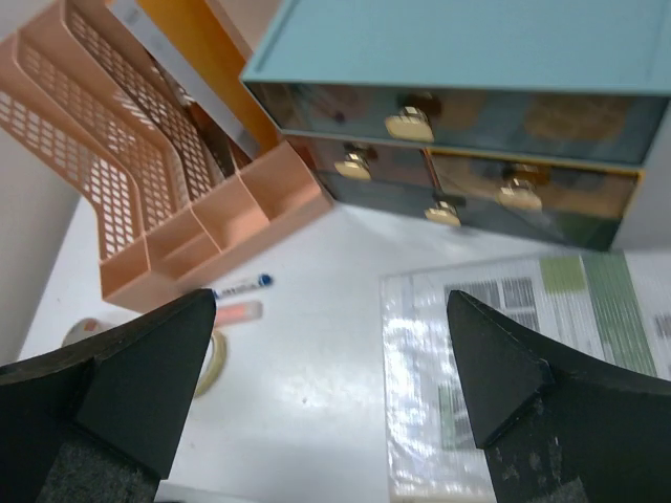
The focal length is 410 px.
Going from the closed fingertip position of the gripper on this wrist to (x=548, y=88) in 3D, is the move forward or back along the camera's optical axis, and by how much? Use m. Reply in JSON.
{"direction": "forward", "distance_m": 0.106}

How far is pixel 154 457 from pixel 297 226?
47.4cm

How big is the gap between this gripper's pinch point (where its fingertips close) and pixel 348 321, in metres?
0.352

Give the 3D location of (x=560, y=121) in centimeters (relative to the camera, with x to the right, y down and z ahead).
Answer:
(14.5, -8.6, 27.5)

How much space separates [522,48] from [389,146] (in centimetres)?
14.1

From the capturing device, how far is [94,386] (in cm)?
8.0

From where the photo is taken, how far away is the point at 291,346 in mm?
509

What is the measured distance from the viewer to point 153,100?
0.674 m

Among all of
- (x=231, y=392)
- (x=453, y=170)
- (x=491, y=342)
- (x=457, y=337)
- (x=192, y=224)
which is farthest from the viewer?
(x=192, y=224)

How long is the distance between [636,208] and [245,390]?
0.485m

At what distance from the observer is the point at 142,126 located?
704 mm

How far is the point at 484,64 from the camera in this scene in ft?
0.923

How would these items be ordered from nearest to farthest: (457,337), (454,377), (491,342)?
(491,342)
(457,337)
(454,377)

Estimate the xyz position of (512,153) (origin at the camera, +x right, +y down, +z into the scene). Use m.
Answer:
(0.132, -0.075, 0.324)

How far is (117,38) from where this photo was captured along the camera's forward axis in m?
0.583

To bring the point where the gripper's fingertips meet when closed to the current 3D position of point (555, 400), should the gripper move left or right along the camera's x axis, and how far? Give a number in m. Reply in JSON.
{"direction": "right", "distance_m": 0.044}

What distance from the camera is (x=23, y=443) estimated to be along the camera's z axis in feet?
0.207

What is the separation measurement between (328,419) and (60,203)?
0.733 meters

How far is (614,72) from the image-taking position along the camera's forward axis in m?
0.242

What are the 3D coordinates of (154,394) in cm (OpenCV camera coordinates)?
(-4.9, 3.8, 10.5)

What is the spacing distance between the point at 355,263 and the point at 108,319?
418mm

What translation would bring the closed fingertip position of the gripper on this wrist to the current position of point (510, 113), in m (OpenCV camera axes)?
(0.122, -0.114, 0.138)

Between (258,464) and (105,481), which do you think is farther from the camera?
(258,464)

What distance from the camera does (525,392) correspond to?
0.086 meters

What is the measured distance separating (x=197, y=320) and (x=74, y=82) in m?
0.643

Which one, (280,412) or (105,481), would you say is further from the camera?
(280,412)

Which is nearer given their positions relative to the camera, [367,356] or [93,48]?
[367,356]
